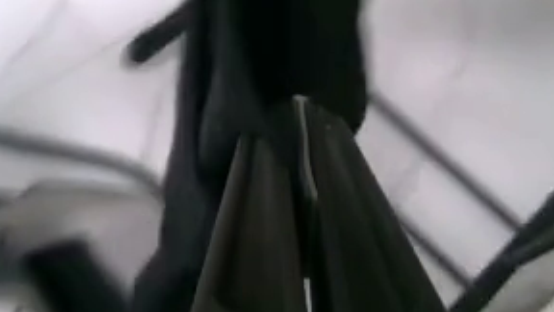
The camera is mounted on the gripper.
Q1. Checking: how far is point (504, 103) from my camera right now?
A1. Maybe 1200 mm.

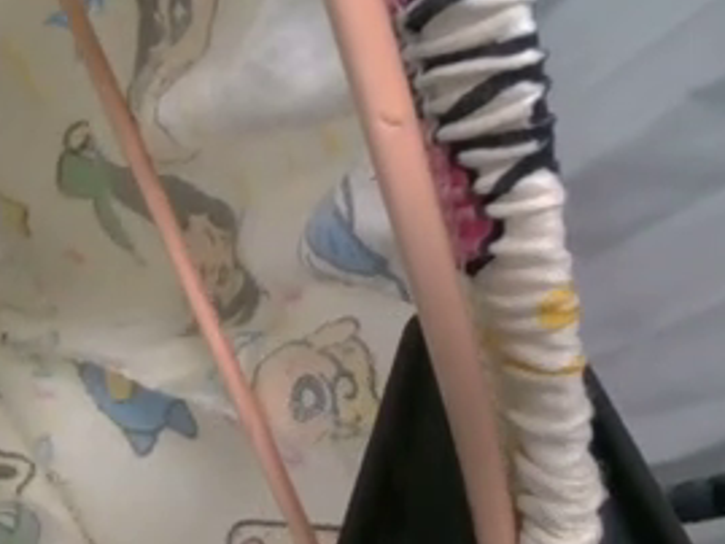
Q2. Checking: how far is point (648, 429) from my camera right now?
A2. Maybe 1336 mm.

